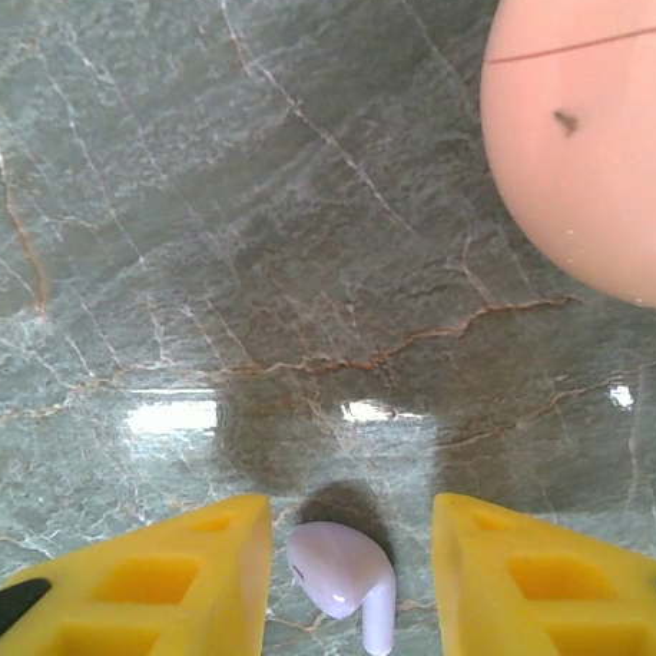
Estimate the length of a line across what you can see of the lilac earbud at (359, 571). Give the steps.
Actual span: about 1.4 cm
Opposite edges: (321, 610), (381, 550)
Span in the image = sqrt((381 - 321)^2 + (610 - 550)^2) = 85 px
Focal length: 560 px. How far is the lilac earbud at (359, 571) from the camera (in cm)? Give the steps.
Depth = focal length * actual span / span in the image = 560 * 1.4 / 85 = 9.2 cm
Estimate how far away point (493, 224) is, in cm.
7.7
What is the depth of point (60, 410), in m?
0.098
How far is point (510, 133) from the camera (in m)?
0.057
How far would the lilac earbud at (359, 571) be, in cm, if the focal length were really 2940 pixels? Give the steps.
Depth = focal length * actual span / span in the image = 2940 * 1.4 / 85 = 48.4 cm
